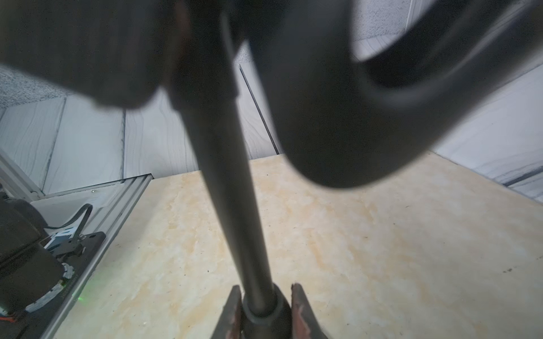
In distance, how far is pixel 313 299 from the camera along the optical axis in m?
0.224

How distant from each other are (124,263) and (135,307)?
87mm

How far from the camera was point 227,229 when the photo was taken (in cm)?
5.7

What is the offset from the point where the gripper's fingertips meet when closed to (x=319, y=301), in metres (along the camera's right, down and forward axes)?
(0.059, 0.081, 0.127)

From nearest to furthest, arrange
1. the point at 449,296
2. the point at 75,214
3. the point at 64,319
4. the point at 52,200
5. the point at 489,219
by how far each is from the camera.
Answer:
1. the point at 449,296
2. the point at 64,319
3. the point at 489,219
4. the point at 75,214
5. the point at 52,200

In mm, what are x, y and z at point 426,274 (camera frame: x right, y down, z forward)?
(193, 106, 231)

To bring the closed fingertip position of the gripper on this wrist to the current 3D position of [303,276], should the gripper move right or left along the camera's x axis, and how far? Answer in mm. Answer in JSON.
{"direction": "right", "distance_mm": 46}

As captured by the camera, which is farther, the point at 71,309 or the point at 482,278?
the point at 71,309

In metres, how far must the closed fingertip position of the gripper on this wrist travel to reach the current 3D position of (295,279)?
0.170

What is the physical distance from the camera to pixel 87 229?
0.377m

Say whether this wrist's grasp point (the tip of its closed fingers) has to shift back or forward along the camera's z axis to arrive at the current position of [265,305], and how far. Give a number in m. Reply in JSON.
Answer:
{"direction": "back", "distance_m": 0.019}

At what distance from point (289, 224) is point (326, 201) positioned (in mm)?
88

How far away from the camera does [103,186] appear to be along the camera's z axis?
51.7 cm

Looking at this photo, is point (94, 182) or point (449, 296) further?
point (94, 182)

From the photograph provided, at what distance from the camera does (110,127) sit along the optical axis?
44.6cm

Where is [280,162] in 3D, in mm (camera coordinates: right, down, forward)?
(31, -45, 501)

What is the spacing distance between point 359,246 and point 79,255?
17.52 inches

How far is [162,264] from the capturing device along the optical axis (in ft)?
0.959

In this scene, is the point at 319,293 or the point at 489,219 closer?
the point at 319,293

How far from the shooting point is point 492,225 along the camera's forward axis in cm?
27.2

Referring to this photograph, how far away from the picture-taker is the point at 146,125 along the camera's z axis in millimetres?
457

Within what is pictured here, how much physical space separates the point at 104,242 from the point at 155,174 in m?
0.212

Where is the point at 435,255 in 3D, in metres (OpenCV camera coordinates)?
(0.219, 0.091, 0.248)

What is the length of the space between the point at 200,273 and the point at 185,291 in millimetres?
27

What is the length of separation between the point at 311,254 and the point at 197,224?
0.691ft

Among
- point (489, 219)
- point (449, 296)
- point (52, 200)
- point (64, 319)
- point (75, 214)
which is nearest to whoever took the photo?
point (449, 296)

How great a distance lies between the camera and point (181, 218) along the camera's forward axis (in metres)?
0.372
